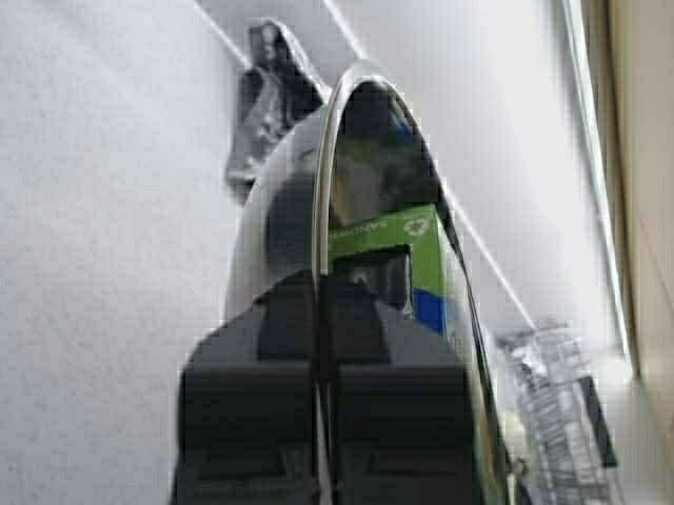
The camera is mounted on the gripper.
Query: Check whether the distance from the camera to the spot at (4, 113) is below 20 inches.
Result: Yes.
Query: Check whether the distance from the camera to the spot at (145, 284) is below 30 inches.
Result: Yes.
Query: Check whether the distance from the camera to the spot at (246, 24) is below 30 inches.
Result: Yes.
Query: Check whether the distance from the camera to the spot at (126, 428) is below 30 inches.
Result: Yes.
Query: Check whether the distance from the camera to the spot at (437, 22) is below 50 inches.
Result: Yes.
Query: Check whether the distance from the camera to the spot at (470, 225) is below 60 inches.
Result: Yes.
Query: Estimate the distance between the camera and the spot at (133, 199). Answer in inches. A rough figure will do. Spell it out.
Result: Sixteen inches.
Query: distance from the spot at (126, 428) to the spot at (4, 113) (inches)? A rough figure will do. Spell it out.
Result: Six inches.
